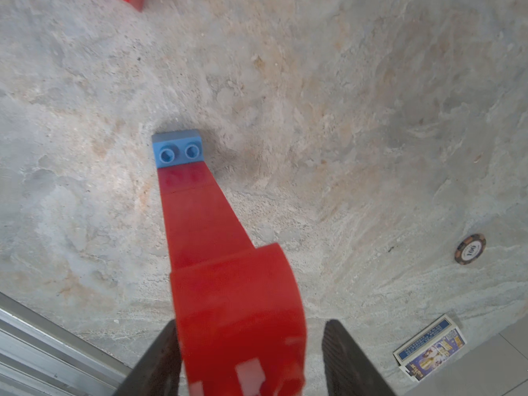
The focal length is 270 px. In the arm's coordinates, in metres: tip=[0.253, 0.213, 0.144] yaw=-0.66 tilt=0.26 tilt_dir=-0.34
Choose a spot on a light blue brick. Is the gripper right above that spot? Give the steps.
Light blue brick: at (178, 151)
Going straight down, the gripper lands at: (255, 330)
Offset right in the picture ≈ -0.025 m
Offset up in the picture ≈ 0.032 m
Picture right, in the arm's axes = (cos(yaw), sin(yaw)) = (cos(-0.66), sin(-0.66)) = (0.790, -0.613)
Picture up, in the arm's axes = (-sin(yaw), cos(yaw)) = (0.613, 0.790)
Move = offset right * picture right + offset up * picture up = -0.025 * (0.790, -0.613) + 0.032 * (0.613, 0.790) = (0.000, 0.041) m
Target = tip + move = (0.253, 0.213) + (0.000, 0.041) = (0.253, 0.254) m
Distance to move = sqrt(0.000^2 + 0.041^2) = 0.041 m
Lined up (within 0.02 m)? 0.041 >= 0.02, so no
